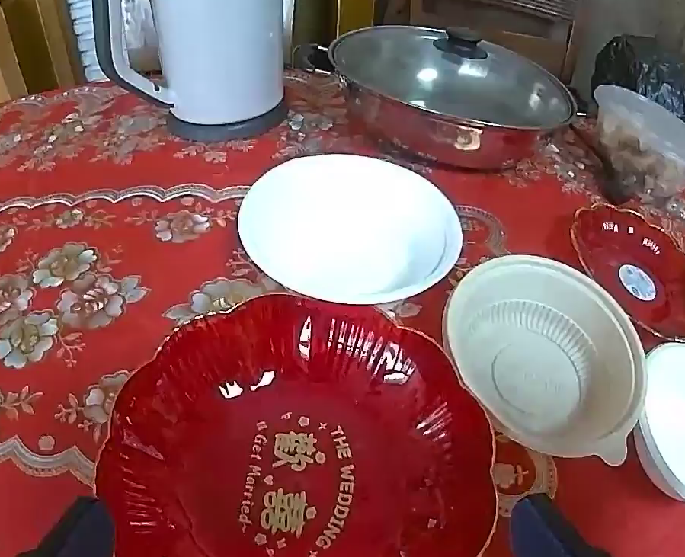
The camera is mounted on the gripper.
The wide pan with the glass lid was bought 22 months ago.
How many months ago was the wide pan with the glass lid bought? It was bought 22 months ago.
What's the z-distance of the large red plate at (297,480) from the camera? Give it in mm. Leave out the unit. 246
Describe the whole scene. A table with a red patterned cloth holds several dishes and kitchen items. A shiny red dish with gold lettering sits at the front, with pale bowls and a smaller red dish nearby. A kettle and a wide pan with a glass lid stand towards the back.
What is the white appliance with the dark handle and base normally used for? Boiling water
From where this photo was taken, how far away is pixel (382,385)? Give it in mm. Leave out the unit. 270
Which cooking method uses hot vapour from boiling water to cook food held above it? Steaming
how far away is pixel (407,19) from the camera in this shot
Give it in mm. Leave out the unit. 847
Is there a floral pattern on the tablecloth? Yes, there is.
